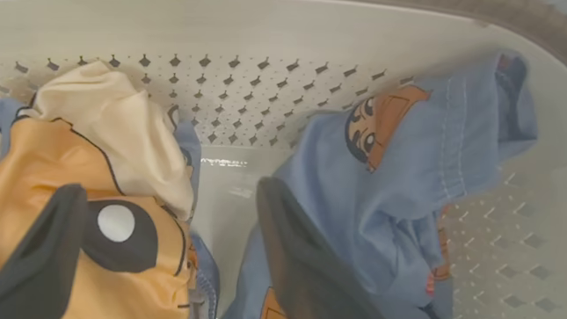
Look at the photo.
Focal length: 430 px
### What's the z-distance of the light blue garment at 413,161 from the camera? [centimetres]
About 16 cm from the camera.

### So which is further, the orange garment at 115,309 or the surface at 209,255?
The surface at 209,255 lies farther out.

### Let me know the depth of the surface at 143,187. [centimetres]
About 17 cm.

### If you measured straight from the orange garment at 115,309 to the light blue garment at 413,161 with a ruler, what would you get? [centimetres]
Approximately 12 cm.

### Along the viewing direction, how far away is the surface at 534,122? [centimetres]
Somewhere near 17 cm.

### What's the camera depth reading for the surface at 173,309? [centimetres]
Around 16 cm.

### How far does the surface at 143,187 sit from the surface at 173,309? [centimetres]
Estimated: 5 cm.

